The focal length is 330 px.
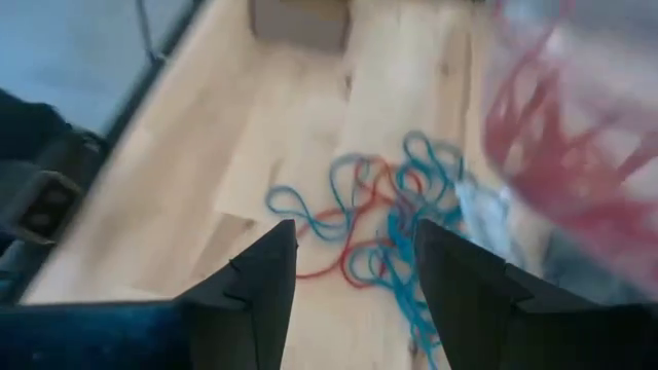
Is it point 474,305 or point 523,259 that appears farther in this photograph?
point 523,259

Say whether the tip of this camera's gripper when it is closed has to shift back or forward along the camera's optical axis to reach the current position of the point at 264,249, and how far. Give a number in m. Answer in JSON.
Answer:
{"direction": "back", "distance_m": 0.028}

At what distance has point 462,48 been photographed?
40.3 cm

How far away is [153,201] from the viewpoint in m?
0.27

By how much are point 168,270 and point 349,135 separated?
0.20 metres

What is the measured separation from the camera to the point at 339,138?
32.3cm

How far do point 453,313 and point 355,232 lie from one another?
201 mm

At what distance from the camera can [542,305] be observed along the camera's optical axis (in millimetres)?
59

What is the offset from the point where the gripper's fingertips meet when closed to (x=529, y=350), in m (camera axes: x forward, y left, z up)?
(-0.053, -0.024, -0.010)

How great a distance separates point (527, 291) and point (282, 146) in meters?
0.27

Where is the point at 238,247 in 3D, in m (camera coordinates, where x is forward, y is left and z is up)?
(0.264, 0.072, -0.050)

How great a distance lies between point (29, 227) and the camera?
8.55 inches

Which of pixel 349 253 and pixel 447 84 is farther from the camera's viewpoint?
pixel 447 84

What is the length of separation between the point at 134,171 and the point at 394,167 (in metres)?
0.23

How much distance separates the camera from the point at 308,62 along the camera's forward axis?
36.3 cm

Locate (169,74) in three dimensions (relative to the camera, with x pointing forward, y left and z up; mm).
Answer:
(333, 160, 110)

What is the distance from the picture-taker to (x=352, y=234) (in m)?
0.28

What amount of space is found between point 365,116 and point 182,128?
17.5cm

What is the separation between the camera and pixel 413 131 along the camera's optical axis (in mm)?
337

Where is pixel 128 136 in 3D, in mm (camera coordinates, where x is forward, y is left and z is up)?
(297, 179, 43)

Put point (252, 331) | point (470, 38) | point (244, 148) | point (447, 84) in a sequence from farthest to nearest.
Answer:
point (470, 38) → point (447, 84) → point (244, 148) → point (252, 331)

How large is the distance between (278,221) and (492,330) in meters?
0.23

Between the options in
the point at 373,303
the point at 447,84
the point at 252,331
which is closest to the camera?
the point at 252,331

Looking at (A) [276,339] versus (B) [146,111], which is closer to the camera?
(A) [276,339]

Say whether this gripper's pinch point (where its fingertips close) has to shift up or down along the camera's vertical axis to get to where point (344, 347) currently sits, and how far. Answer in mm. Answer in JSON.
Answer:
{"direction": "down", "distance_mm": 100}

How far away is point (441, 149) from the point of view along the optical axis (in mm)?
331

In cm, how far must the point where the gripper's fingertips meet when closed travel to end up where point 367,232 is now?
17.7
